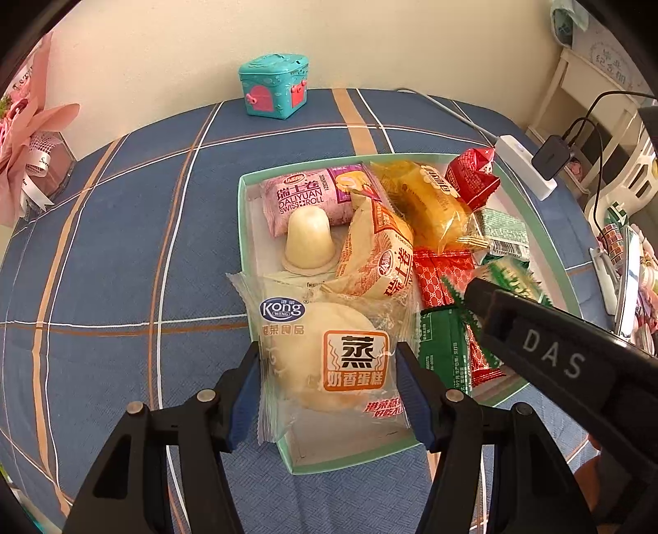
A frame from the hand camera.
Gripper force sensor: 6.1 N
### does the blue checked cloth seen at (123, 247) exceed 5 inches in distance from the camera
yes

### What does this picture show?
A black gripper is reaching over a tray of packaged snacks on a table covered with a blue checked cloth.

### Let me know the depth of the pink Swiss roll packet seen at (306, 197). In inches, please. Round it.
7

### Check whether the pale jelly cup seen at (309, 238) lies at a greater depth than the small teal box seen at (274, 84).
no

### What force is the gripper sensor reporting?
The gripper force sensor reports 6.1 N.

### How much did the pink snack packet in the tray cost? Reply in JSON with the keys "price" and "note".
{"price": null, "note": "The photo doesn't show what the packet cost."}

